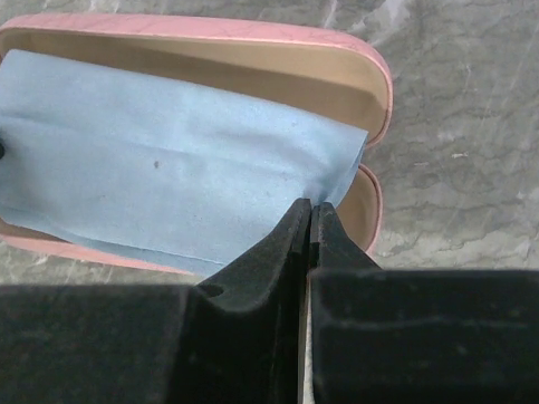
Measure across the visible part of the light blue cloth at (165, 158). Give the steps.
Real size: about 6.5 cm
Edge pixels: (143, 259), (183, 82)
Size in pixels = sqrt((183 - 143)^2 + (259 - 82)^2) = 181 px
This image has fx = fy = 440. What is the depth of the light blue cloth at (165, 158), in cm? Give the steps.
Depth = focal length * real size / size in pixels = 440 * 6.5 / 181 = 15.8 cm
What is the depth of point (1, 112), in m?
0.153
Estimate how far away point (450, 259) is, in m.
0.199
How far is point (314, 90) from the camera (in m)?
0.171
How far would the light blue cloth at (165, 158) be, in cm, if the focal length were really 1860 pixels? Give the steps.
Depth = focal length * real size / size in pixels = 1860 * 6.5 / 181 = 66.8 cm
